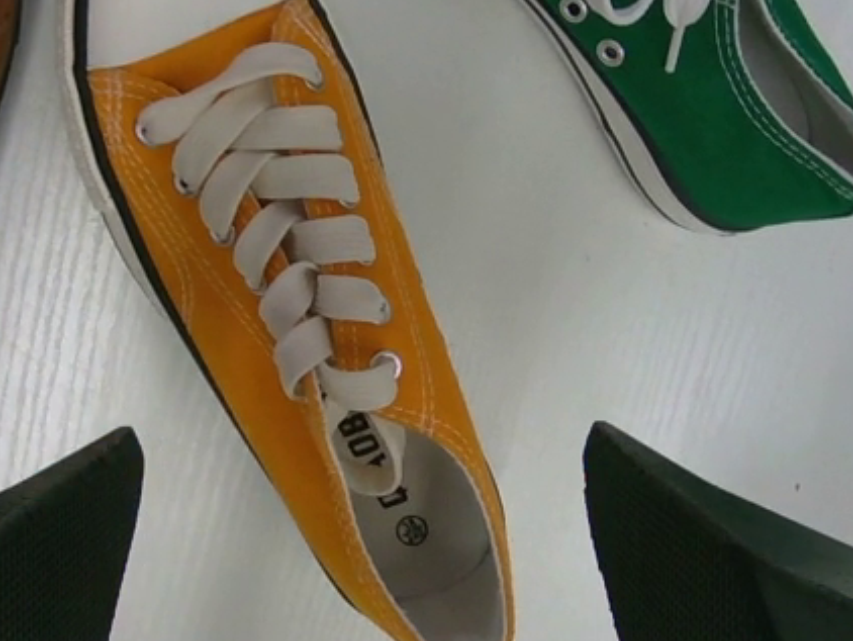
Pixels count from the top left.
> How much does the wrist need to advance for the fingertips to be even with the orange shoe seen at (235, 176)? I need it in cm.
Around 8.7 centimetres.
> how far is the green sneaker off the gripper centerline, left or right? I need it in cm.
Right by 11.4 centimetres.
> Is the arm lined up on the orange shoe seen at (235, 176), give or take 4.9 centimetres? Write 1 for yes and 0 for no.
1
